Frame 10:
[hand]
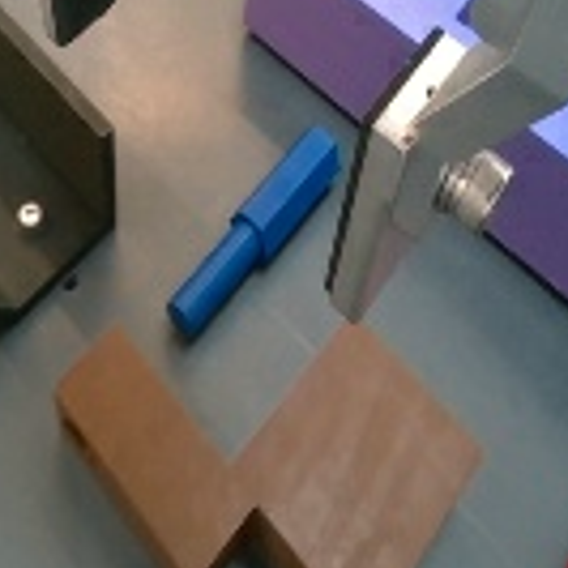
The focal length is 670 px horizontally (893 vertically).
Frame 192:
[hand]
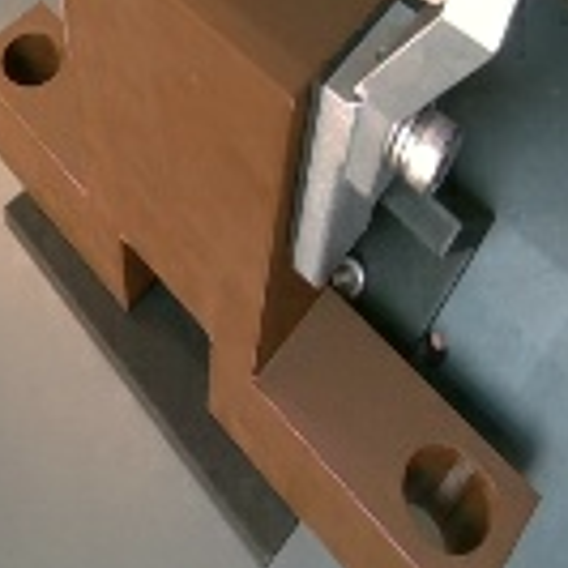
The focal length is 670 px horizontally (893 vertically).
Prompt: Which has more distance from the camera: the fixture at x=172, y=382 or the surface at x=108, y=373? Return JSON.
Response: {"estimate": "surface at x=108, y=373"}

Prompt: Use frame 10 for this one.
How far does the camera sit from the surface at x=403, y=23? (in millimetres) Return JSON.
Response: {"estimate_mm": 307}

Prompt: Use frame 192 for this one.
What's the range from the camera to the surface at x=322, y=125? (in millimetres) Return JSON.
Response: {"estimate_mm": 110}

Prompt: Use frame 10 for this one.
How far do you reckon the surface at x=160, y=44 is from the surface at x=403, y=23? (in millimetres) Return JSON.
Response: {"estimate_mm": 129}

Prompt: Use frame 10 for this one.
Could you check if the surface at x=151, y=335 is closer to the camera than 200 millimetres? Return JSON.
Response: {"estimate": false}

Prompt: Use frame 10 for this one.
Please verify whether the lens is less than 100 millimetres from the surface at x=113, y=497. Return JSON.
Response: {"estimate": false}

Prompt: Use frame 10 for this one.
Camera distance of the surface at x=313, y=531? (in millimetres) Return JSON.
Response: {"estimate_mm": 227}

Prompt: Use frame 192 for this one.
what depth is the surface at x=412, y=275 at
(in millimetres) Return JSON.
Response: {"estimate_mm": 182}

